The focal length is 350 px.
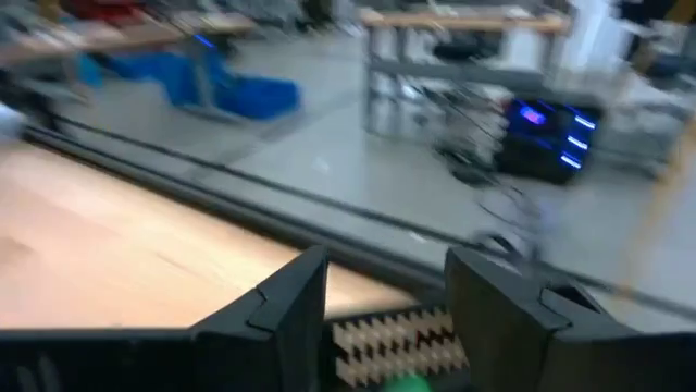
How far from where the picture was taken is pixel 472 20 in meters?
2.068

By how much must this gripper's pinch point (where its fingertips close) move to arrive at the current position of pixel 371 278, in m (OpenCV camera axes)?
(0.006, 0.044, 0.169)

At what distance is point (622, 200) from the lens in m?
1.884

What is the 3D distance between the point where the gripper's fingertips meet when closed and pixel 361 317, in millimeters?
85

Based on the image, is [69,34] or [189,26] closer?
[69,34]

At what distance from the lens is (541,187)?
2.014 m

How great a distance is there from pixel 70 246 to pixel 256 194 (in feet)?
5.733

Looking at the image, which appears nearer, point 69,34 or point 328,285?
point 328,285

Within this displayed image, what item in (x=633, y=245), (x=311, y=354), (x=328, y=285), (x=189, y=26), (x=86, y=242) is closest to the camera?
(x=311, y=354)

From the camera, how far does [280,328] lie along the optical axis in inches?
2.40

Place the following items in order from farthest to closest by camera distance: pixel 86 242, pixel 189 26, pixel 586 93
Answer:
pixel 189 26
pixel 586 93
pixel 86 242

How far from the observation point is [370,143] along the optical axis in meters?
2.629

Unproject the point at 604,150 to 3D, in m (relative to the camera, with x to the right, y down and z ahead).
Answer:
(1.628, -0.308, 2.241)

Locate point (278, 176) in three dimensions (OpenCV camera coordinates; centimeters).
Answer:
(-44.9, -13.7, 222.0)

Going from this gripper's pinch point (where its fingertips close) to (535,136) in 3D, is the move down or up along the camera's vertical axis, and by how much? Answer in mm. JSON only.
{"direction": "up", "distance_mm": 376}

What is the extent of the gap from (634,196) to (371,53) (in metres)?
1.973

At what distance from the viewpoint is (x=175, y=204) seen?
37.5 centimetres

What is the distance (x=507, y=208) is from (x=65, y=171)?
6.064 feet

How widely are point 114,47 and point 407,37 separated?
6.460 feet

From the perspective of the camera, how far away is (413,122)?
2953mm

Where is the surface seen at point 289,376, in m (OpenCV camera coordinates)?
(-0.012, 0.034, 0.068)

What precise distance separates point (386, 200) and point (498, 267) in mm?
1875

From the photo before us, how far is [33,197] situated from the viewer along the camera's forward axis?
39.2cm

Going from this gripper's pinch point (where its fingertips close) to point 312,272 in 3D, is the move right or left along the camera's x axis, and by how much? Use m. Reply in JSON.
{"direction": "left", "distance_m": 0.020}

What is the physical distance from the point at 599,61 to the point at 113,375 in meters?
3.244

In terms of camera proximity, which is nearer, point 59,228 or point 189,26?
point 59,228

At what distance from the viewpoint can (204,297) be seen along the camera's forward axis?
0.867 feet
